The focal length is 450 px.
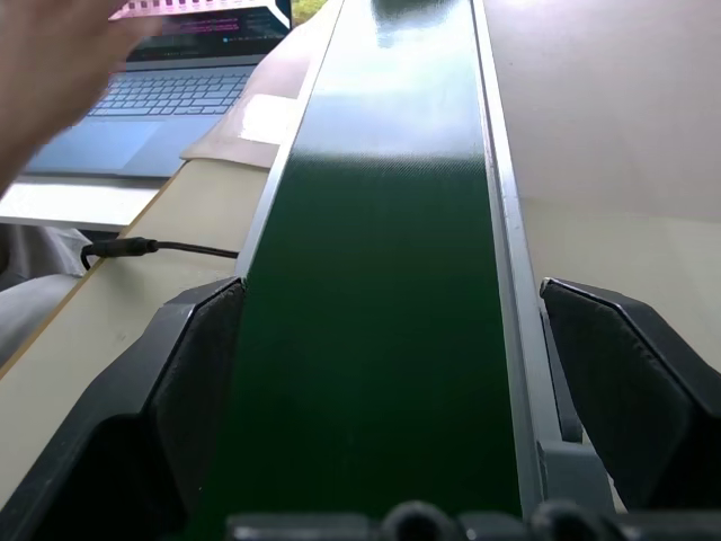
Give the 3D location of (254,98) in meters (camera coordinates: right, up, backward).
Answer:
(-0.081, 0.134, -0.341)

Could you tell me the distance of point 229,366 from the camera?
0.090 metres

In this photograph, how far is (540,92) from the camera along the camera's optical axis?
27.8cm

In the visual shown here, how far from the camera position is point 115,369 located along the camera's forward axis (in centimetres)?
6.5

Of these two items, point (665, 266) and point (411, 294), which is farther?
point (665, 266)

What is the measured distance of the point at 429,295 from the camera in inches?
5.35

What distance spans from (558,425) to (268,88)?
320 mm

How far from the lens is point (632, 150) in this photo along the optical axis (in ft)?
0.764

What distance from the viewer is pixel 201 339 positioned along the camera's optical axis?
7.5cm

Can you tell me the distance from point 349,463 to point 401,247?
0.072 metres

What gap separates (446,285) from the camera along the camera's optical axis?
137mm

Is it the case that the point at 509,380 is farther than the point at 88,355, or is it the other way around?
the point at 88,355

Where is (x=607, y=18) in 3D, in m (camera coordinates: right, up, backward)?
(0.183, 0.187, -0.323)

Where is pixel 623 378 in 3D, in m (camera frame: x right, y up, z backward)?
(0.044, -0.018, -0.073)

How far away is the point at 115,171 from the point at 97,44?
8.25 inches

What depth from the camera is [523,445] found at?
0.107 metres

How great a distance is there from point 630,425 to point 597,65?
0.953ft

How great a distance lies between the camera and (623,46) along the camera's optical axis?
0.970ft

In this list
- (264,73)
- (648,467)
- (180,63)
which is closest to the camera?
(648,467)

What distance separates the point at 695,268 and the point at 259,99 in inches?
11.63

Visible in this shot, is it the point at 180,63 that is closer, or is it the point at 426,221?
the point at 426,221

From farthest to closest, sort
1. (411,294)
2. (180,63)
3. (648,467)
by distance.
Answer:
1. (180,63)
2. (411,294)
3. (648,467)

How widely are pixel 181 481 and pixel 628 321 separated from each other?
0.076 metres
